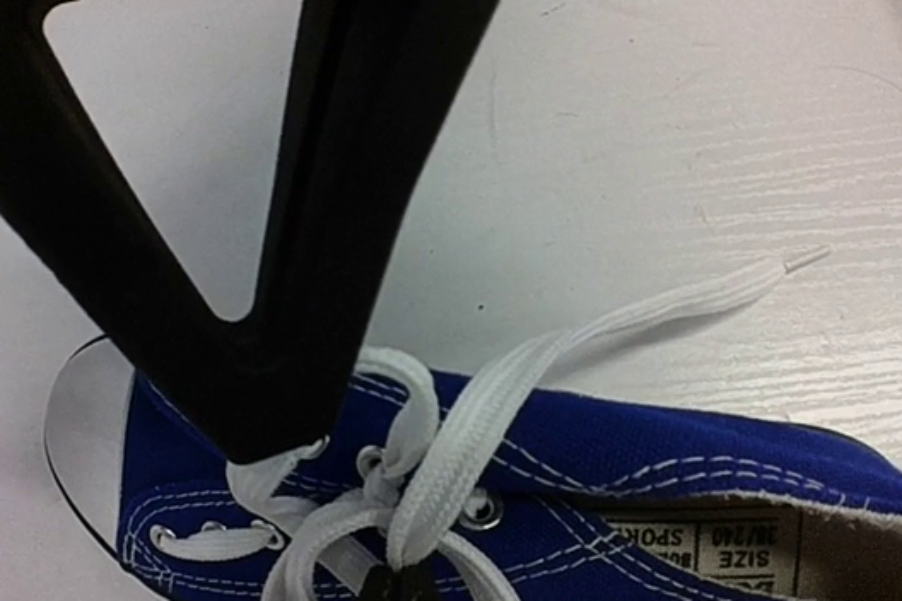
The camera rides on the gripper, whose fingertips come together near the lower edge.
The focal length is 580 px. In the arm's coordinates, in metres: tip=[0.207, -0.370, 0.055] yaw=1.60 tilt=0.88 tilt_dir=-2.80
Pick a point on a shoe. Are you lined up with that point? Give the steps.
Shoe: pixel (631, 554)
Going straight down, the gripper lands at: (482, 556)
Gap right in the image ~ 0.038 m
Gap up in the image ~ 0.003 m
Image right, in the arm's axes = (cos(yaw), sin(yaw)) = (cos(1.60), sin(1.60)) = (-0.029, 1.000)
Image up, in the arm's axes = (-sin(yaw), cos(yaw)) = (-1.000, -0.029)
Move = gap right * image right + gap up * image up = 0.038 * (-0.029, 1.000) + 0.003 * (-1.000, -0.029) = (-0.004, 0.038) m
Target = tip + move = (0.207, -0.370) + (-0.004, 0.038) = (0.203, -0.332) m
Distance to move = sqrt((-0.004)**2 + 0.038**2) = 0.038 m
Lined up (within 0.02 m)? 0.038 >= 0.02, so no
